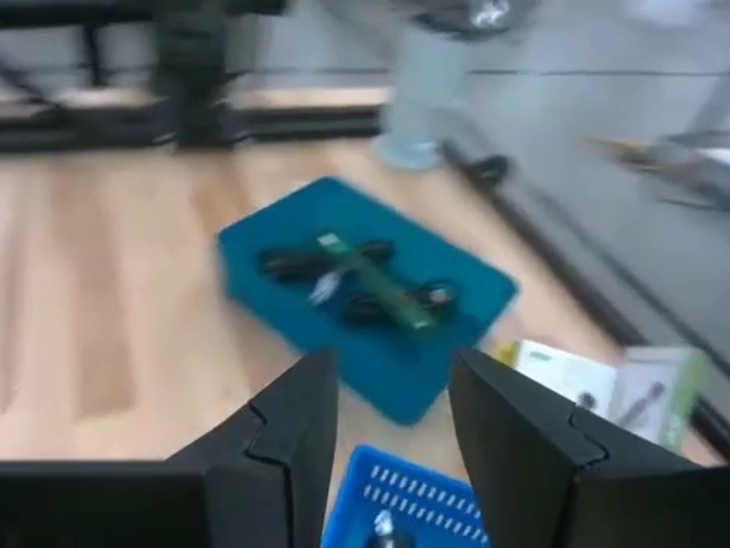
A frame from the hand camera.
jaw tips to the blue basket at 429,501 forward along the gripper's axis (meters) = 0.18
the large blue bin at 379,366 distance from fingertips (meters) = 0.29
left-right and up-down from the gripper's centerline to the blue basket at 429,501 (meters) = right by 0.05 / down by 0.22
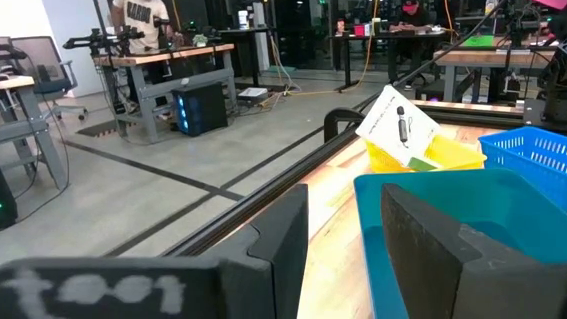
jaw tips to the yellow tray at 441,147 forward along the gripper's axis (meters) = 0.38
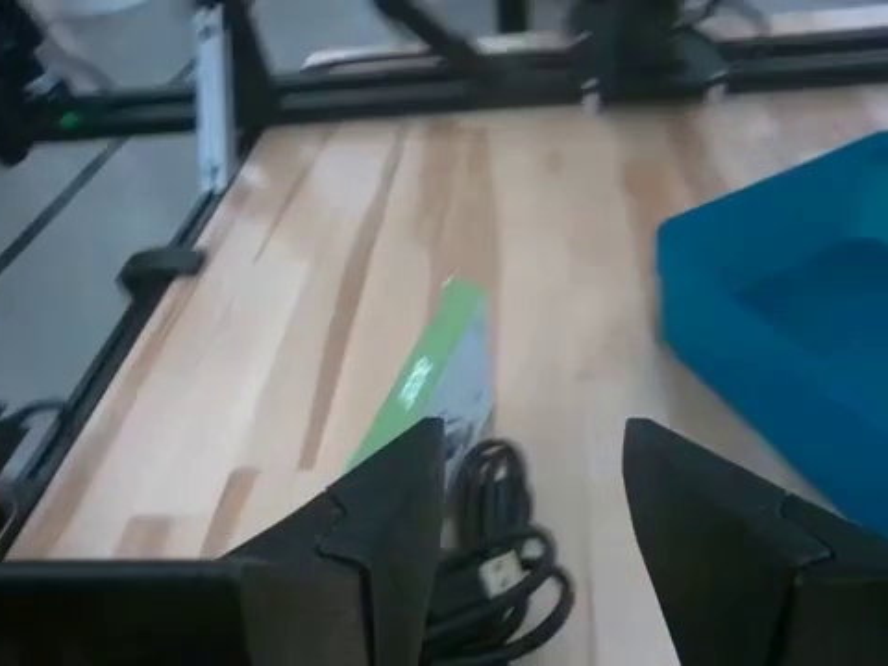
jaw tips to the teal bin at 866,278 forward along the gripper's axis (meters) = 0.25
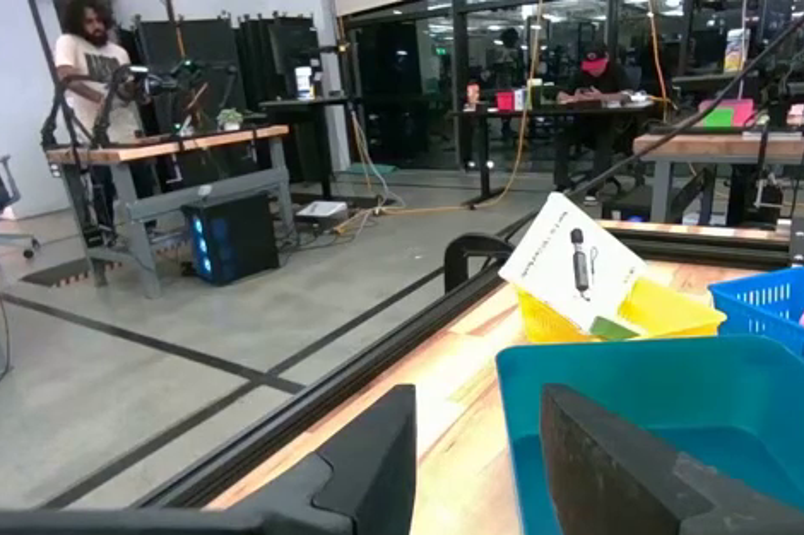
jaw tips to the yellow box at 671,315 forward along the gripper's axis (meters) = 0.35
